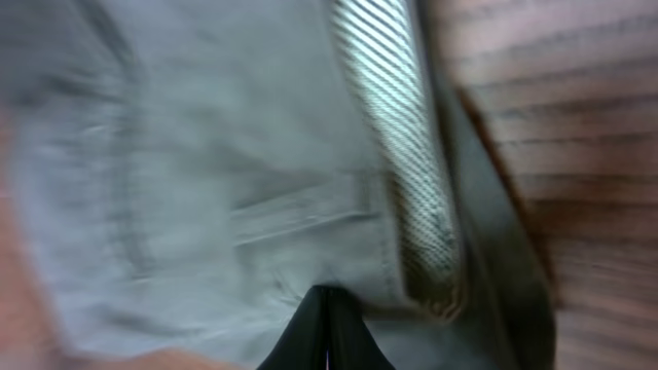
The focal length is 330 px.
the spot at pixel [586, 309] distance from viewpoint (centimetres)	9.3
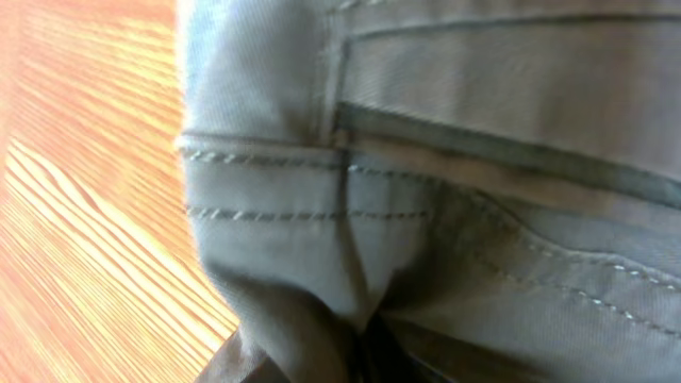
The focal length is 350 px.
the spot at pixel [162, 173] distance from viewpoint (centimetres)	17.8
